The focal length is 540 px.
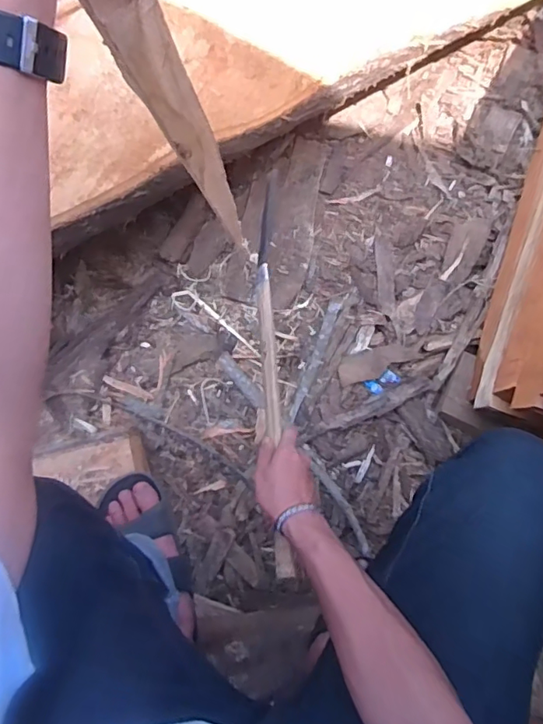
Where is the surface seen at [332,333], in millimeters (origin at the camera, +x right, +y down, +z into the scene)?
(113, -53, 996)

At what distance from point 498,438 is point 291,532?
9.47 inches

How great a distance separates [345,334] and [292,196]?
29.5cm

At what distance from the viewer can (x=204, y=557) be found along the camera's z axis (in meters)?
0.944

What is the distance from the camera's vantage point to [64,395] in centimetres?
95.5

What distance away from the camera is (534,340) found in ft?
2.512

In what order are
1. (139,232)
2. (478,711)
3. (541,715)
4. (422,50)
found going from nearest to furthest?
(478,711) → (541,715) → (422,50) → (139,232)

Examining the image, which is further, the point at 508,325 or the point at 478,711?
the point at 508,325

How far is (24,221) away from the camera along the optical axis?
0.292 m

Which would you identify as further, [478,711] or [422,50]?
[422,50]

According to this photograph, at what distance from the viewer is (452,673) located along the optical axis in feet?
1.681

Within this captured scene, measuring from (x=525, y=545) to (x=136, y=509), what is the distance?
0.483 metres

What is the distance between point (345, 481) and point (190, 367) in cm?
35.5

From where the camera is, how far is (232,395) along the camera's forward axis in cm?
99.4

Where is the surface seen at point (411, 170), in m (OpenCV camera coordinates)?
(0.285, -0.389, 1.089)

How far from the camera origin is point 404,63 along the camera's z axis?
0.924 metres

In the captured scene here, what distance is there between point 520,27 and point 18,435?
1312mm

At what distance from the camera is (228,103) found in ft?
2.665

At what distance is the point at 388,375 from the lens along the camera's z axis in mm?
986

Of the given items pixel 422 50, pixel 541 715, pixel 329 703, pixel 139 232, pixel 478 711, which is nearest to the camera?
pixel 478 711

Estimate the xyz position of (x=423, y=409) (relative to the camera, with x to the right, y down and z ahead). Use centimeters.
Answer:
(27.3, 8.5, 96.6)

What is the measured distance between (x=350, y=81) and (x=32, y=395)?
800mm

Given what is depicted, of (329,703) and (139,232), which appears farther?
(139,232)
